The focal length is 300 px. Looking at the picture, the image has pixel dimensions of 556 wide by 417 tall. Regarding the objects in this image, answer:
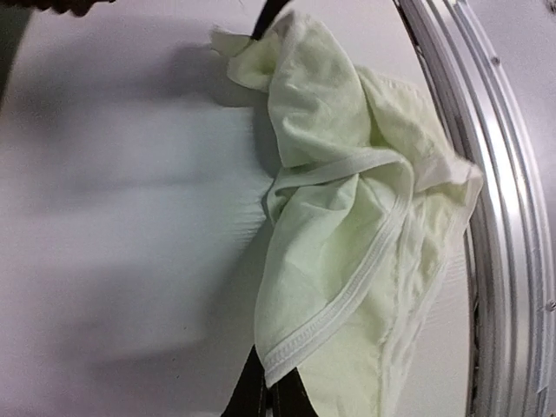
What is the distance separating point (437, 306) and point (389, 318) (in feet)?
0.149

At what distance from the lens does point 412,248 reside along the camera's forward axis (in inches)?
6.52

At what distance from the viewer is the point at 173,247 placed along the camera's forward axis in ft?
0.495

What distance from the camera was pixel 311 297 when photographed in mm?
106

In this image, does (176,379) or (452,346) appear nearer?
(176,379)

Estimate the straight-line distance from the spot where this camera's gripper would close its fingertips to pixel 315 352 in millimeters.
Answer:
66

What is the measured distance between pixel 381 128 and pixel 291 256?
8.5cm

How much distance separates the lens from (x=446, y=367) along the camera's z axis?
0.162 meters

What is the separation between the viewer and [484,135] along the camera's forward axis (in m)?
0.195

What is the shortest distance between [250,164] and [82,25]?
17.5 cm

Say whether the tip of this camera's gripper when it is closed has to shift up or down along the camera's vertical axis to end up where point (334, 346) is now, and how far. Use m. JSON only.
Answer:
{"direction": "down", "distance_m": 0.027}

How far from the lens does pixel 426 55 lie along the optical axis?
21.3 centimetres

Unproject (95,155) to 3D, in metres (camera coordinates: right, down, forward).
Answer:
(-0.102, -0.028, 0.152)

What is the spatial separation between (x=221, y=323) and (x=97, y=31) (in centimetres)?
21.7

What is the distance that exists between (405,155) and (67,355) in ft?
0.722

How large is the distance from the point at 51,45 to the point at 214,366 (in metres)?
0.249

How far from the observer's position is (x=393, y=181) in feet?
0.456

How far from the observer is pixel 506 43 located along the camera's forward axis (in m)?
0.238

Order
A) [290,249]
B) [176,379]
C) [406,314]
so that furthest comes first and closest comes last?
[406,314] → [176,379] → [290,249]

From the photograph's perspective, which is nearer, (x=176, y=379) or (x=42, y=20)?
(x=176, y=379)

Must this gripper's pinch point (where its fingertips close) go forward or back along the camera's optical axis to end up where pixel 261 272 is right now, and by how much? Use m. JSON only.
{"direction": "forward", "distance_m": 0.063}

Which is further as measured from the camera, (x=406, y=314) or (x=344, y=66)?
(x=406, y=314)

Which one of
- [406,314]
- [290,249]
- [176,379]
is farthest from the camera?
[406,314]

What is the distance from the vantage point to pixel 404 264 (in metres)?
0.163

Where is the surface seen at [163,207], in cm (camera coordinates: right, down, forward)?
(-5.8, 0.2, 15.4)

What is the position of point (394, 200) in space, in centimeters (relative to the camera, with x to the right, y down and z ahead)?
(6.1, -0.1, 13.6)

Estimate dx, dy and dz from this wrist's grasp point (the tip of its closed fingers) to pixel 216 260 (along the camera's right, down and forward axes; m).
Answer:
(-0.028, -0.023, 0.060)
